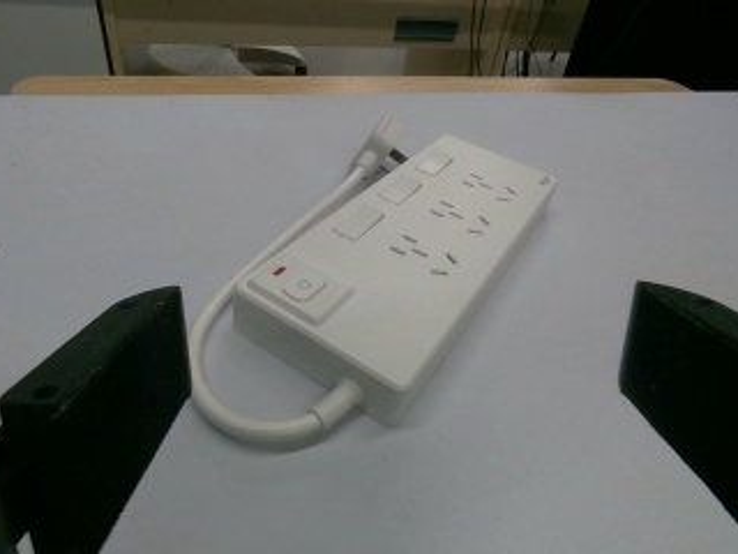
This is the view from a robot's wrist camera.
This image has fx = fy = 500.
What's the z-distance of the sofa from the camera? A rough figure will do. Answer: I can't tell, because I don't see any sofa.
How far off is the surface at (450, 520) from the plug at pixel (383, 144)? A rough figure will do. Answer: 223mm
